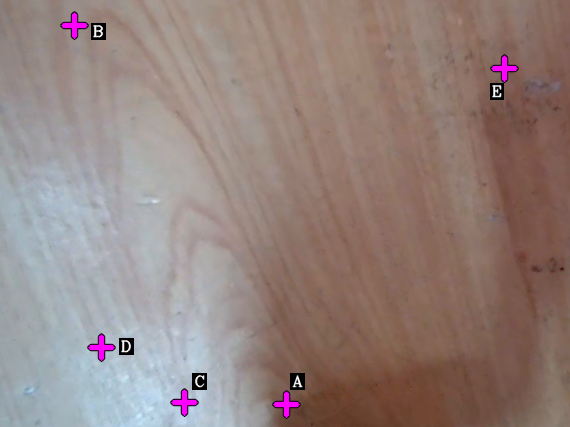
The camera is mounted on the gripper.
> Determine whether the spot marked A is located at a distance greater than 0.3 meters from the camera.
no
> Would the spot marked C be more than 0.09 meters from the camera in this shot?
yes
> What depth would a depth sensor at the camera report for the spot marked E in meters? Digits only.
0.107
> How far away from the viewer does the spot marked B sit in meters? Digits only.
0.114
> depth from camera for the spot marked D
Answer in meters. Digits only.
0.119
